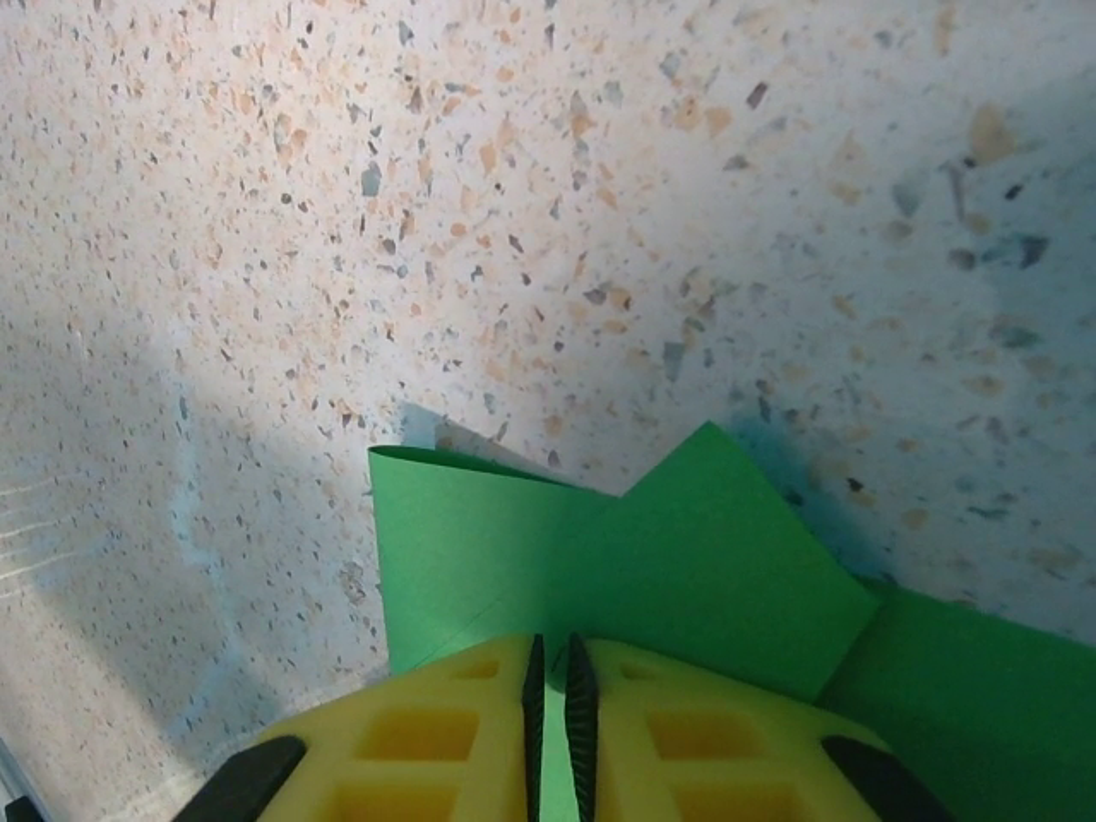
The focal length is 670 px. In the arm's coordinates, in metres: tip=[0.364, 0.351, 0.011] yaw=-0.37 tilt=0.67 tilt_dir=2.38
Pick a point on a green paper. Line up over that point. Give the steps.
Green paper: at (697, 569)
Where the gripper would land: (562, 665)
Offset right in the image ≈ 0.020 m
Offset up in the image ≈ 0.021 m
Image right, in the arm's axes = (cos(yaw), sin(yaw)) = (cos(-0.37), sin(-0.37)) = (0.932, -0.362)
Image up, in the arm's axes = (-sin(yaw), cos(yaw)) = (0.362, 0.932)
Move = offset right × image right + offset up × image up = 0.020 × (0.932, -0.362) + 0.021 × (0.362, 0.932) = (0.026, 0.012) m
Target = tip + move = (0.364, 0.351) + (0.026, 0.012) = (0.390, 0.363) m
Length of the move = √(0.026² + 0.012²) = 0.029 m
Lined up already (within 0.02 m)? 0.029 ≥ 0.02, so no
